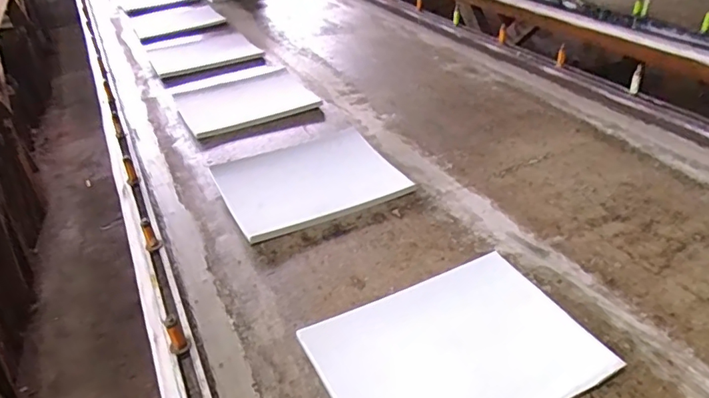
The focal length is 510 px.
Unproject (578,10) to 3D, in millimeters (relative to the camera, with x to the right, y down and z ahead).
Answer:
(674, -567, 1551)

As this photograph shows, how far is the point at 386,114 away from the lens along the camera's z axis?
1.057 meters

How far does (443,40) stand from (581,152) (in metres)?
0.667

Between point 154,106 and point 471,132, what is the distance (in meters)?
0.714

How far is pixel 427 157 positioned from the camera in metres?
0.905

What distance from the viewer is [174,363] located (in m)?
0.534

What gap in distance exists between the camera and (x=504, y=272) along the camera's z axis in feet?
2.065

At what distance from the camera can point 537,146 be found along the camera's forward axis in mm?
920

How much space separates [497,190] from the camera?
81.0cm

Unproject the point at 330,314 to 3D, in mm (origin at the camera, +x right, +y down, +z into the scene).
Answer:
(-28, 137, 611)

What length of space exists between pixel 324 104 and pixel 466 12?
118.6 centimetres

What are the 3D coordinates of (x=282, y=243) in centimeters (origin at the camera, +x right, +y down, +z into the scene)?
(-10.2, 6.3, 73.1)

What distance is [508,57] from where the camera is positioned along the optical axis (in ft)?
4.066

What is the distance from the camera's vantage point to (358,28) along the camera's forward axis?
64.42 inches

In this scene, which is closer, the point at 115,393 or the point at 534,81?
the point at 534,81

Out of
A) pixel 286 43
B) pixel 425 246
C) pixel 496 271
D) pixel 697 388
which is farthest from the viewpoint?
pixel 286 43

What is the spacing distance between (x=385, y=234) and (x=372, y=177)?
13.9cm

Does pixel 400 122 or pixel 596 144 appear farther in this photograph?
pixel 400 122

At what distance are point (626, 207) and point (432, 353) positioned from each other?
0.407 metres

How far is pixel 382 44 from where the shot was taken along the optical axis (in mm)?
1460

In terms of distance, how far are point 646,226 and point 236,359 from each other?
569mm

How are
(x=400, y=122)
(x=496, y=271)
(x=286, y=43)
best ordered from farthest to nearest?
(x=286, y=43), (x=400, y=122), (x=496, y=271)

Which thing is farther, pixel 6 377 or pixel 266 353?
pixel 6 377
